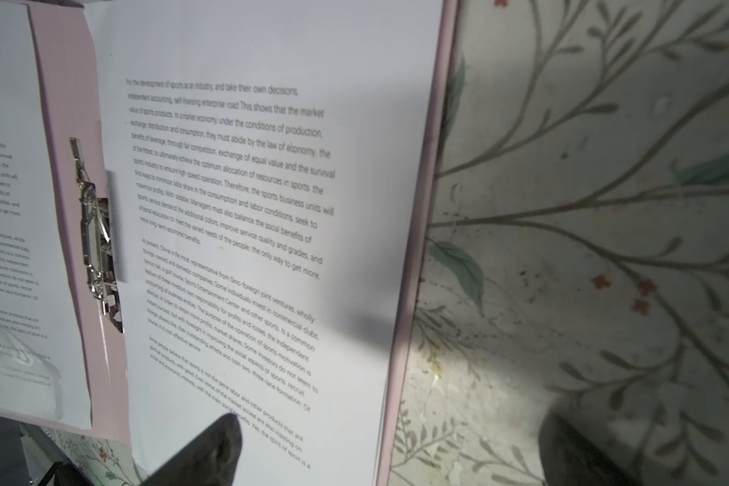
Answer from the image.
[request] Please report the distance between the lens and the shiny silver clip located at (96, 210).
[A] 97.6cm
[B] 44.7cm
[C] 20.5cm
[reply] [C] 20.5cm
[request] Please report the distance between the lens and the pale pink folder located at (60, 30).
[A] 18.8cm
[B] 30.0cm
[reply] [A] 18.8cm
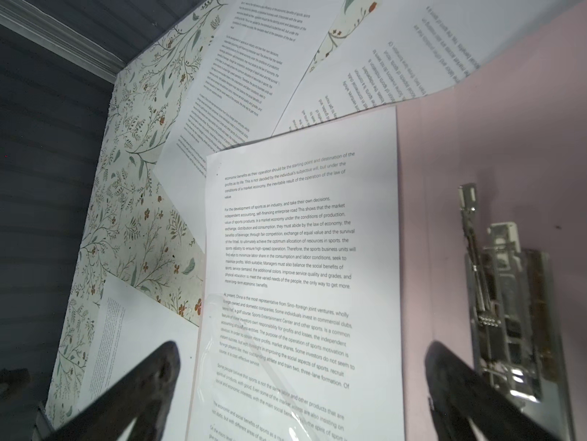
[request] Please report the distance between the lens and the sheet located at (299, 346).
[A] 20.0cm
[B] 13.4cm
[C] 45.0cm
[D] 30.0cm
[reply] [A] 20.0cm
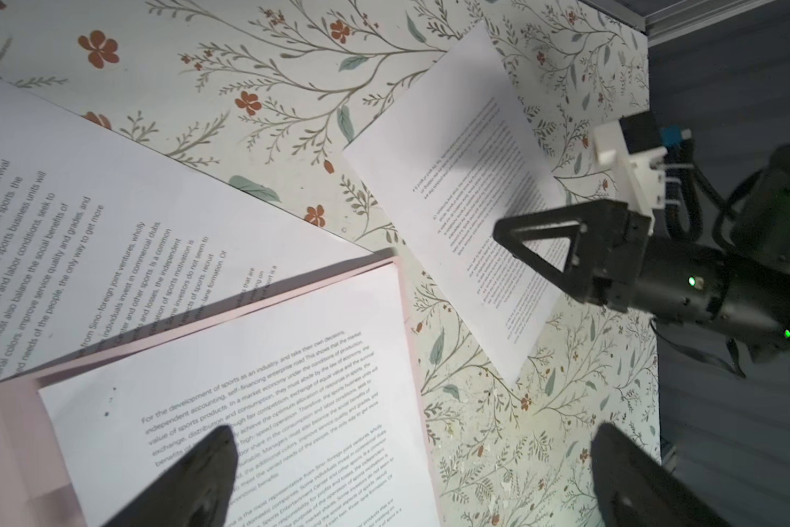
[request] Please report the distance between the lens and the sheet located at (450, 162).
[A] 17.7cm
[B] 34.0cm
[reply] [B] 34.0cm
